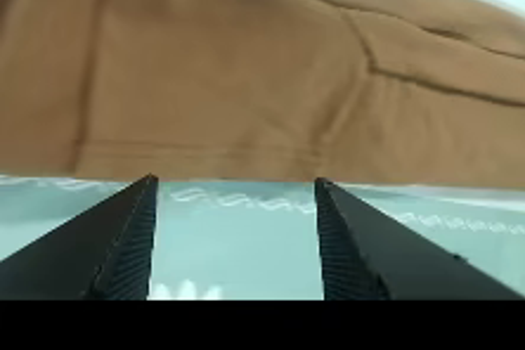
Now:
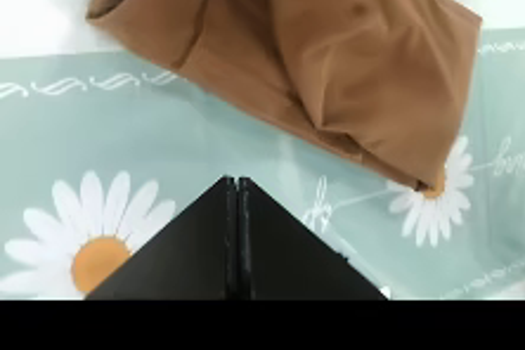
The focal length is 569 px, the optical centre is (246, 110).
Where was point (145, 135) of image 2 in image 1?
[251, 256]
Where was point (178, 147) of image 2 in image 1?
[275, 274]
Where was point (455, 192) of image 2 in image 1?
out of view
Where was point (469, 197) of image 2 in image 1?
out of view
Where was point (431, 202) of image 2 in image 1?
out of view
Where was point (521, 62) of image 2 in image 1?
out of view
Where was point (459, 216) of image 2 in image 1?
out of view
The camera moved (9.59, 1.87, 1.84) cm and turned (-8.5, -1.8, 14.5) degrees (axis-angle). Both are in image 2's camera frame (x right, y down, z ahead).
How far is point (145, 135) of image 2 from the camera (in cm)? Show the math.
Match in image 1: (251, 256)
Lens distortion: small
Corrected for the turn = (251, 256) rotated by (8.5, 1.8, -14.5) degrees = (293, 162)
Shift in x = 293 − 145 = 148 px
Pixels from centre = 293 − 246 = 47 px
Depth = (focal length × move right − pixels from centre × move ahead) / shift = (569 × 9.59 − 47 × 1.84) / 148 = (5456.71 − 86.48) / 148 = 5370.23 / 148 = 36.3 cm
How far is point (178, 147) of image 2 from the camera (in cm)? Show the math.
Match in image 1: (275, 274)
Lens distortion: small
Corrected for the turn = (275, 274) rotated by (8.5, 1.8, -14.5) degrees = (320, 173)
Shift in x = 320 − 178 = 142 px
Pixels from centre = 320 − 246 = 74 px
Depth = (focal length × move right − pixels from centre × move ahead) / shift = (569 × 9.59 − 74 × 1.84) / 142 = (5456.71 − 136.16) / 142 = 5320.55 / 142 = 37.5 cm
